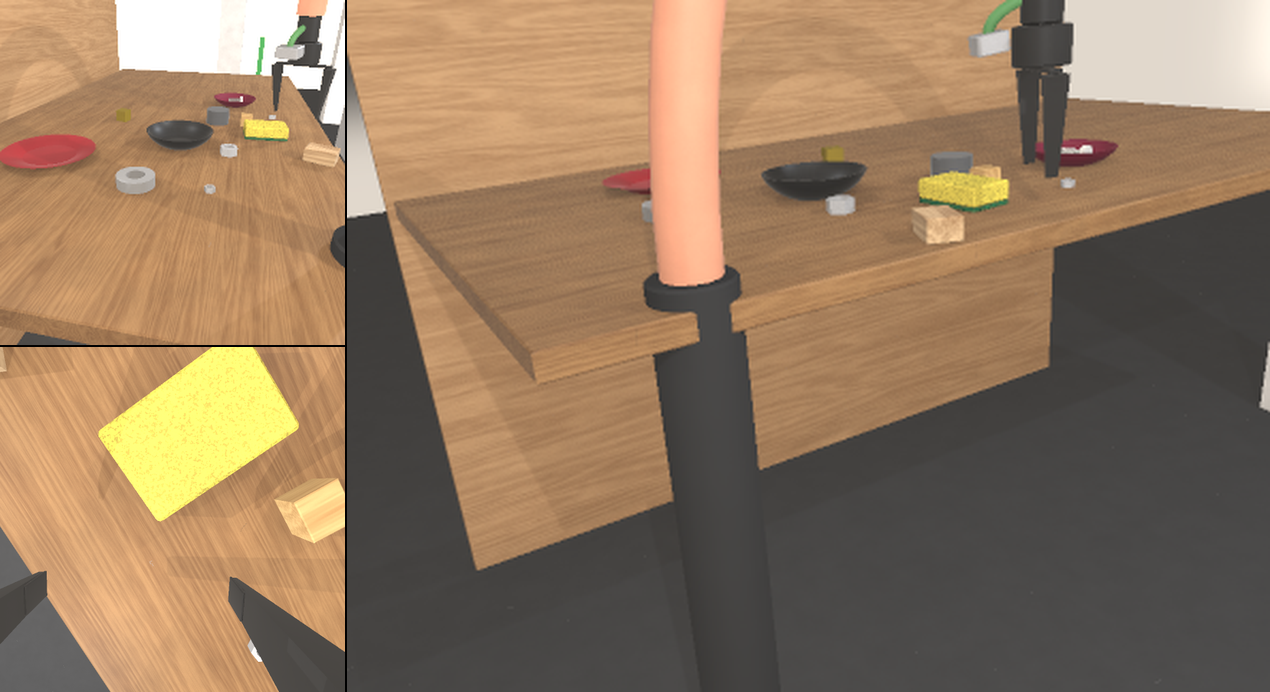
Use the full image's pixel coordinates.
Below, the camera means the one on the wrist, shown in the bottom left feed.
In the camera picture, the jaws need to travel toward the sponge at column 199, row 427 by going up.
Relative to the gripper, the cube at column 316, row 509 is on the right.
The sponge at column 199, row 427 is positioned to the gripper's right.
